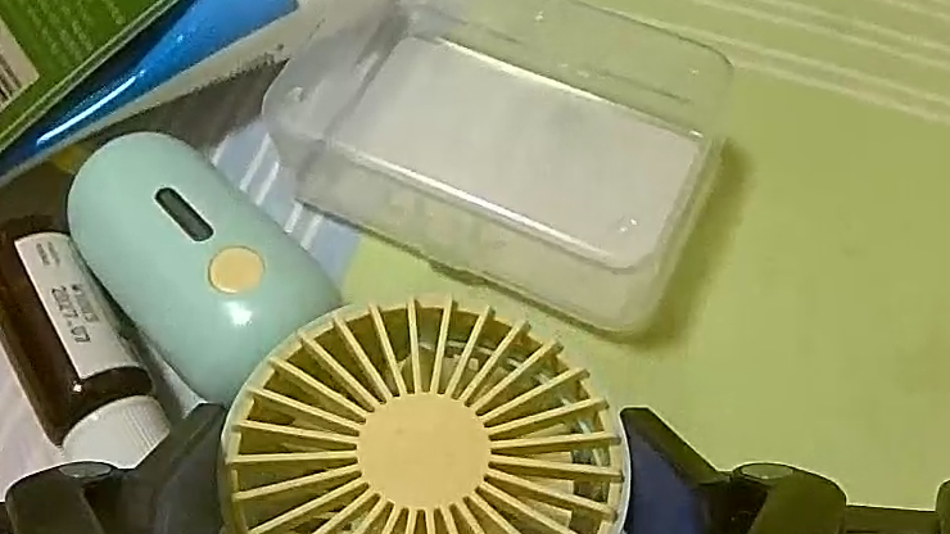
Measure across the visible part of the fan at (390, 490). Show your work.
True size ≈ 5.4 cm
Edge pixels: (224, 490), (627, 490)
Size in pixels = 627 - 224 = 403 px
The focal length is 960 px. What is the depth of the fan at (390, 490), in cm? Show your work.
Distance from the camera = focal length · true size / size in pixels = 960 · 5.4 / 403 = 12.9 cm
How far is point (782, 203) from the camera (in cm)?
20.3
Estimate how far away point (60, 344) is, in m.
0.171
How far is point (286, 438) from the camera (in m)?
0.128
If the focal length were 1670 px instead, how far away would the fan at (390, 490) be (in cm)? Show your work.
Distance from the camera = focal length · true size / size in pixels = 1670 · 5.4 / 403 = 22.4 cm
